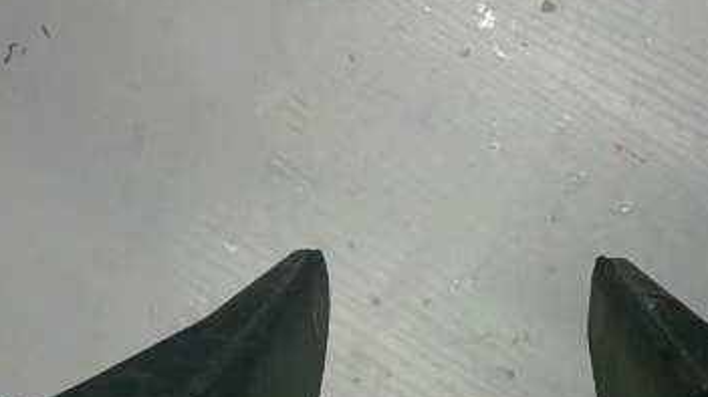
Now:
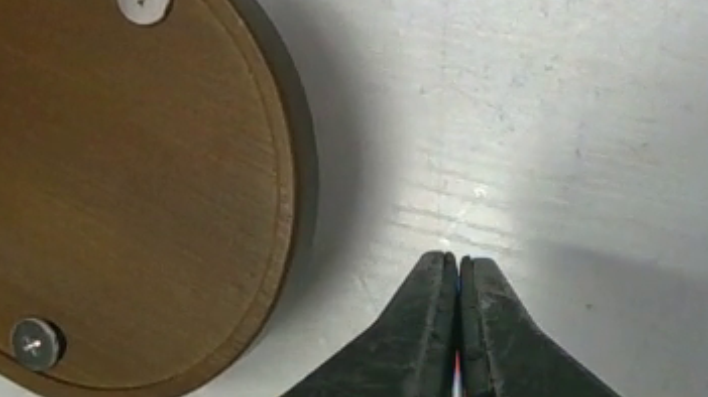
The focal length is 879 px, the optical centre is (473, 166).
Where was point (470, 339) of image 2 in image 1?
on the gripper
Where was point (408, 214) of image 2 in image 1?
hidden
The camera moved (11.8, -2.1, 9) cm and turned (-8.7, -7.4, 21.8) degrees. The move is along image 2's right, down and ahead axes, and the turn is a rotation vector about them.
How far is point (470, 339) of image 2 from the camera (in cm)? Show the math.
In image 1: it moves with the camera, so can't triangulate
Depth by eye ≈ 10.5 cm
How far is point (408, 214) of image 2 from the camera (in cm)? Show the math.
In image 1: hidden, so can't triangulate
Depth by eye ≈ 18.4 cm
